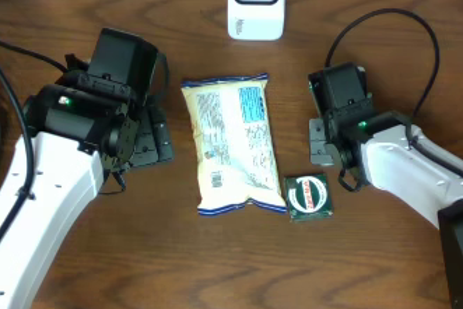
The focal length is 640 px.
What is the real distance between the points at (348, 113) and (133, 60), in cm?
27.6
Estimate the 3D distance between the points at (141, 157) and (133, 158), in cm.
0.9
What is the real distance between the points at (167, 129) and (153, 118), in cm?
2.2
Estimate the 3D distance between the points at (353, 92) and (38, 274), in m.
0.429
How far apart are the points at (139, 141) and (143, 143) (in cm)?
0.5
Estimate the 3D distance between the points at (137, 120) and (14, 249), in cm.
28.8
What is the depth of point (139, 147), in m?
0.712
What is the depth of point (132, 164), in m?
0.711
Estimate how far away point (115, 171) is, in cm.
70.8
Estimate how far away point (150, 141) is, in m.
0.714
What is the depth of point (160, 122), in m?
0.741
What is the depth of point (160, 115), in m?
0.742
